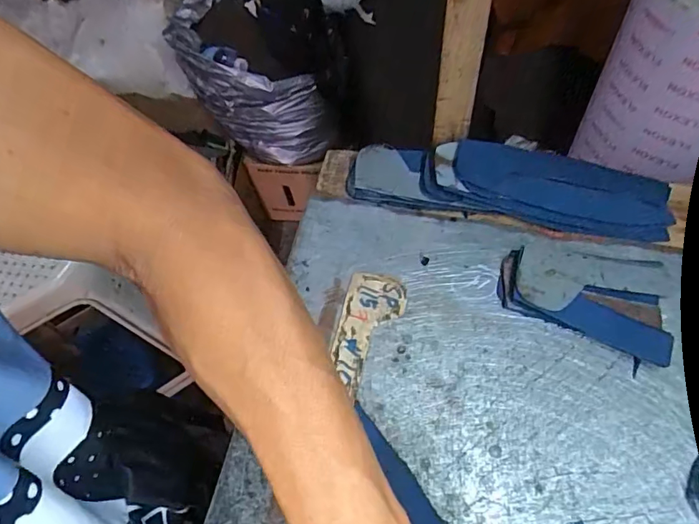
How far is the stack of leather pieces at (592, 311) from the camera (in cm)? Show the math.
Endpoints: (501, 259), (672, 351)
Actual size ~ 17.8 cm
Size in the image = sqrt((672 - 501)**2 + (351 - 259)**2) = 194 px
Focal length ~ 480 px
Distance = focal length * actual size / size in the image = 480 * 17.8 / 194 = 44.0 cm
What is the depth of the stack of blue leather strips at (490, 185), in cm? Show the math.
Endpoints: (354, 160), (673, 211)
Actual size ~ 33.9 cm
Size in the image = sqrt((673 - 354)**2 + (211 - 160)**2) = 323 px
Distance = focal length * actual size / size in the image = 480 * 33.9 / 323 = 50.4 cm
